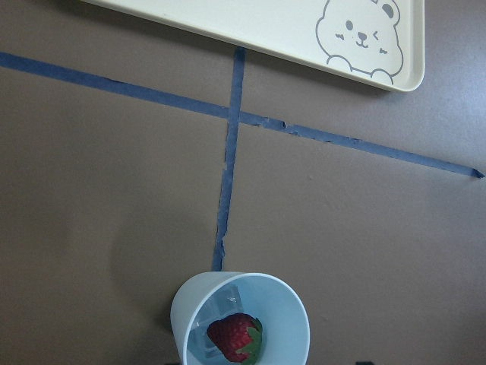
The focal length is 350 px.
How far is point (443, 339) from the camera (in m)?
0.367
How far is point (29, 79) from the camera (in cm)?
23.7
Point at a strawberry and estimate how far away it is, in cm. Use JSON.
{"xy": [235, 334], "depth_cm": 24.4}
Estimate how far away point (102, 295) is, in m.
0.242
